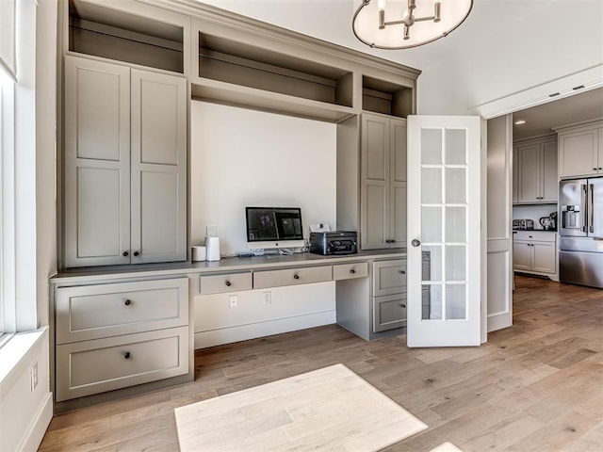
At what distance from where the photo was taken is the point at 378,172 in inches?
128

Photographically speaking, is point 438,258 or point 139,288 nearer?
point 139,288

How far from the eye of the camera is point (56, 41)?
1.93 metres

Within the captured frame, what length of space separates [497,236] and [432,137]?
1.35 m

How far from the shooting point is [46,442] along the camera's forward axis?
1.64m

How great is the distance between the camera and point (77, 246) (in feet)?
6.79

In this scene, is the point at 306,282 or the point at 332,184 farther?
the point at 332,184

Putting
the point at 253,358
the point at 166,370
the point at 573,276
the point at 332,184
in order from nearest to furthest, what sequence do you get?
1. the point at 166,370
2. the point at 253,358
3. the point at 332,184
4. the point at 573,276

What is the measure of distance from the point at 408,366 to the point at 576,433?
3.33 feet

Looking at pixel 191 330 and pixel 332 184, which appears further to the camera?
pixel 332 184

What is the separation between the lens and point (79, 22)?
7.77ft

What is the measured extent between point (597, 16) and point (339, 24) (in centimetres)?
181

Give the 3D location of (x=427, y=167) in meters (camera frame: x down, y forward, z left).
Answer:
(-0.55, 2.89, -1.17)

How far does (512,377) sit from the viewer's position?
2.30m

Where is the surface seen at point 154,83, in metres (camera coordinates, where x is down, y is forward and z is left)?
(-1.06, 2.29, 1.08)

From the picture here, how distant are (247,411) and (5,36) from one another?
2.33m

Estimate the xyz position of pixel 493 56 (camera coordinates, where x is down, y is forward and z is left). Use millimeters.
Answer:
(-1515, 2781, -1718)

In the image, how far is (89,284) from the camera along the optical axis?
6.29ft

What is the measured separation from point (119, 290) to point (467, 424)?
2243 millimetres

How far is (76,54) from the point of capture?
81.0 inches

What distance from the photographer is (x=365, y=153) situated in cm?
318

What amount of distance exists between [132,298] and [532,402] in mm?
2662

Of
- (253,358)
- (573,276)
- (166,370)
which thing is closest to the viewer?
(166,370)
